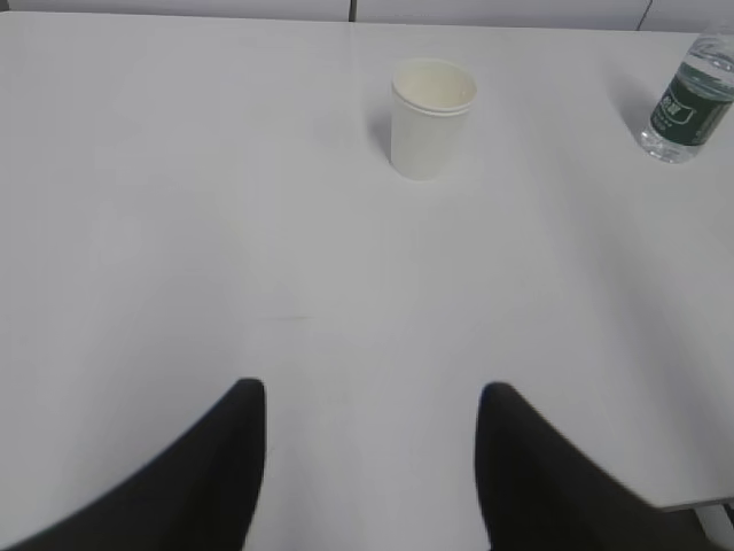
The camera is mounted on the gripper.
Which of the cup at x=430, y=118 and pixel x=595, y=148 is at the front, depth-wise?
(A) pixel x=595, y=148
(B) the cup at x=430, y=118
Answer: B
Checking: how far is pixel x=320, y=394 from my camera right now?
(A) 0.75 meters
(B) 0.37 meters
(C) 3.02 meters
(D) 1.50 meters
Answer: B
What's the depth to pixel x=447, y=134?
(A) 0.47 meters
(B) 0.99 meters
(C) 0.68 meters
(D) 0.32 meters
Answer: A
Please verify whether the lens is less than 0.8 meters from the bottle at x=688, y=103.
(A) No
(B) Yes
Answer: B
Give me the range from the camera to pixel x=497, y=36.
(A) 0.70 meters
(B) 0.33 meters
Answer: A
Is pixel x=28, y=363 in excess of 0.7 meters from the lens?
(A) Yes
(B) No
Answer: B
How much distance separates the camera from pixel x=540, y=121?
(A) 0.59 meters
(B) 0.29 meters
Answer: A
